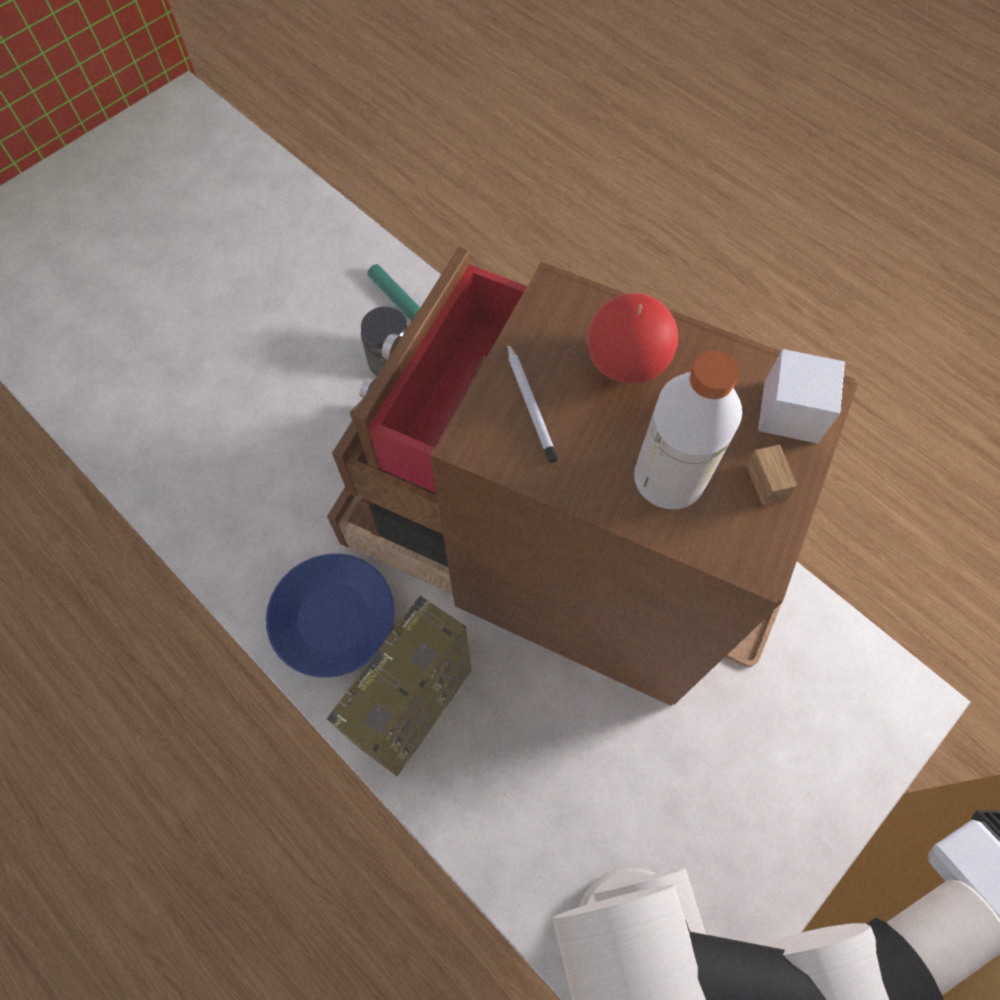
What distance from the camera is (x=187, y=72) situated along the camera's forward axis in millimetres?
1510

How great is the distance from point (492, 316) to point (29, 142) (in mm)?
1023

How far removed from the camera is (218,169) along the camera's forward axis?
1412 mm

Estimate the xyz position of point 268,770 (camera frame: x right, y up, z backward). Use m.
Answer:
(-0.484, -0.565, -1.727)

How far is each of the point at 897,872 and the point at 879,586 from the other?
0.850m

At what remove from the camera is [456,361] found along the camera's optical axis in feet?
2.825

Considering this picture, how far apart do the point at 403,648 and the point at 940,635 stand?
1478 mm

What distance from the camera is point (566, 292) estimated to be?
0.769m

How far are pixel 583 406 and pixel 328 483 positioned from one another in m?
0.552

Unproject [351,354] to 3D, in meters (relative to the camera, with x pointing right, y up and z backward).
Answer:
(-0.226, 0.221, -1.258)

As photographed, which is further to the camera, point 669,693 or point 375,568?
point 375,568

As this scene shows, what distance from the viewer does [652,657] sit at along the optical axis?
90.5 cm

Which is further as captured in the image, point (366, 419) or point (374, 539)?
point (374, 539)

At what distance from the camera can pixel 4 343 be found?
1265 mm

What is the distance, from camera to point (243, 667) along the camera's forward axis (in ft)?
5.956

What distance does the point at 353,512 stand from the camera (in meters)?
1.060
